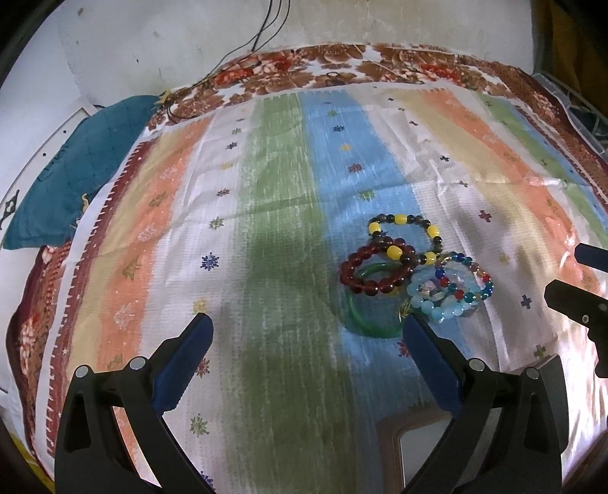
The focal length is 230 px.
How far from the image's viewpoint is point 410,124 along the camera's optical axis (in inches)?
13.81

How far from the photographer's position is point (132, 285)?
24.0 centimetres

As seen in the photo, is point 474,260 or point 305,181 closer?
point 474,260

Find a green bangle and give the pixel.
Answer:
[370,315]

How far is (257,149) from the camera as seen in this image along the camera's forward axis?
0.357 meters

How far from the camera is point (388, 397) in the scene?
6.02 inches

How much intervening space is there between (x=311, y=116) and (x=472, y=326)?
42.8cm

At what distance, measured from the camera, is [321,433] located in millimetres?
140

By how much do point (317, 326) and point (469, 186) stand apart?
10.49 inches

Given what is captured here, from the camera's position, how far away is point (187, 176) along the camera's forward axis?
349 millimetres

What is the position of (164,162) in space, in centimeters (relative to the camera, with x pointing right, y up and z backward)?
(-30.6, 18.8, -40.3)

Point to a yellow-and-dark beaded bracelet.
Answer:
[406, 238]

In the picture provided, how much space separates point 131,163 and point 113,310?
44.2cm

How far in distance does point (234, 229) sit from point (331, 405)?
216mm

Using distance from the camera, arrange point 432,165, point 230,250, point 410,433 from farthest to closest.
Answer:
point 432,165 → point 230,250 → point 410,433

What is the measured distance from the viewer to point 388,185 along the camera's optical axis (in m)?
0.274

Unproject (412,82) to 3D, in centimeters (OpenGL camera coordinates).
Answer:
(30.0, 48.7, -49.4)

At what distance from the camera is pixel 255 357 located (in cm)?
18.2

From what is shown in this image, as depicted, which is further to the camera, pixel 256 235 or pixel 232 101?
pixel 232 101
